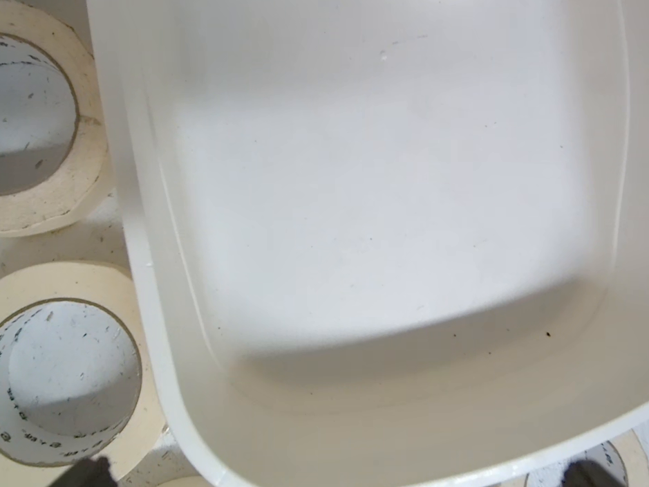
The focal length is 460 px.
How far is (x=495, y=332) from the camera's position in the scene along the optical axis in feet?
1.076

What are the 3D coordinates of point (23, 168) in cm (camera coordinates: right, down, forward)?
(-17.7, -4.2, 27.5)

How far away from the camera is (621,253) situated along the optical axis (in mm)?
332

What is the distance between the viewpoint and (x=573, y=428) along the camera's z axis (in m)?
0.248

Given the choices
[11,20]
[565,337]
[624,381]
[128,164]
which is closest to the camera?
[128,164]

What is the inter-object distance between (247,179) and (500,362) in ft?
0.680

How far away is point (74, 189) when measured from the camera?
24.7cm

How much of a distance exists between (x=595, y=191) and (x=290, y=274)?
23.8 cm

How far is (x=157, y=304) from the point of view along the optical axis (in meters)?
0.202

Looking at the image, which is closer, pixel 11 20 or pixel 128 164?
pixel 128 164

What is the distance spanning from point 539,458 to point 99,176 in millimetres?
268

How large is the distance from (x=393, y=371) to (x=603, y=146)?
225 mm

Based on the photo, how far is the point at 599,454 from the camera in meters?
0.332

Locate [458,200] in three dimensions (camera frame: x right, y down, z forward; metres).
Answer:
(0.095, -0.029, 0.324)

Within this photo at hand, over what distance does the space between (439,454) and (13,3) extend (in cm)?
31.5

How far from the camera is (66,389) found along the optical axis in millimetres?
279

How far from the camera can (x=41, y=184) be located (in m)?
0.244

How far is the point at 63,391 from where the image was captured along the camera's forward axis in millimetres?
278

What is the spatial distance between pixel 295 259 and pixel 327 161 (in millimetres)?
65

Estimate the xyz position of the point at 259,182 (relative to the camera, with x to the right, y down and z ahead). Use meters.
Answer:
(-0.042, -0.037, 0.298)

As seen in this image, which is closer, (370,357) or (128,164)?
(128,164)

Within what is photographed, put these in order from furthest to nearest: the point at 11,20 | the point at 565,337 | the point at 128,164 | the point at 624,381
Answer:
1. the point at 565,337
2. the point at 624,381
3. the point at 11,20
4. the point at 128,164

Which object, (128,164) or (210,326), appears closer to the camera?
(128,164)
